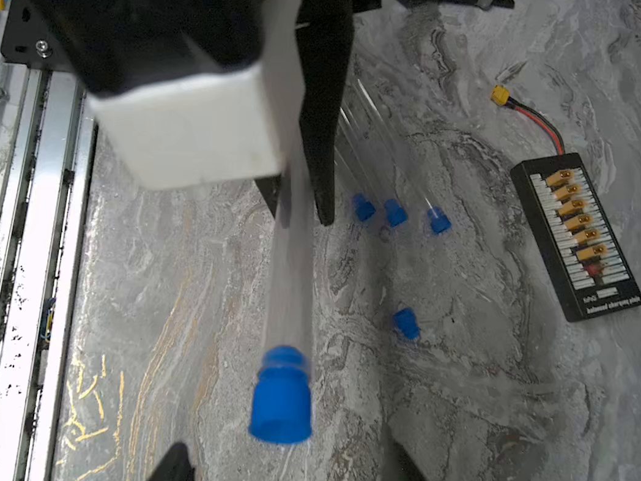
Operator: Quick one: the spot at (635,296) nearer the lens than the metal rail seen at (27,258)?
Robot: no
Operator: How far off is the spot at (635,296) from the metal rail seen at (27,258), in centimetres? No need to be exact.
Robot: Looks like 51 centimetres.
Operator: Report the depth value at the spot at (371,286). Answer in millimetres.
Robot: I'd say 350 millimetres.
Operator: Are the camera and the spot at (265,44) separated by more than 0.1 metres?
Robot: no
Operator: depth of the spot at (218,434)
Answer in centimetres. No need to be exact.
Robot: It's 29 centimetres away.
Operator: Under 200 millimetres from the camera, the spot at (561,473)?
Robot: no
